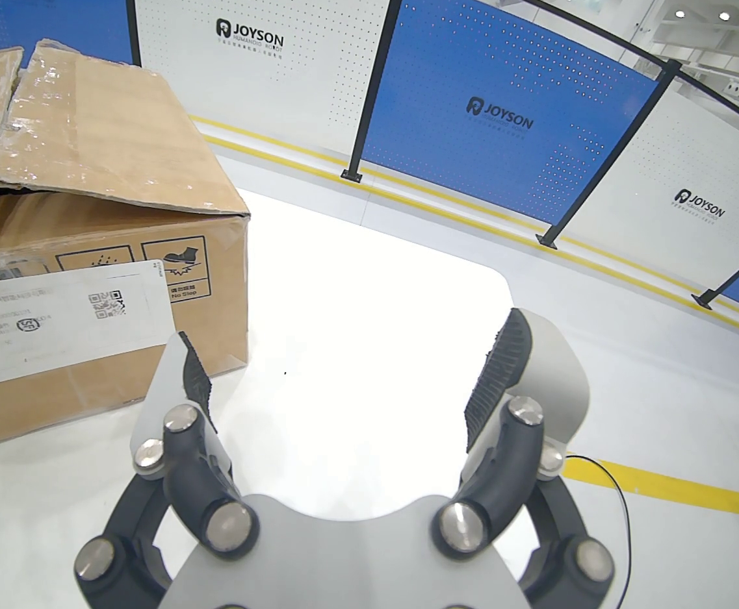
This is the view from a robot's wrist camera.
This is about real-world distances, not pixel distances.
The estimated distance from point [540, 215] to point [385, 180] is 1.14m.
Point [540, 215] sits 2.24m from the camera.
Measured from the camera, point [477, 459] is 0.08m away.
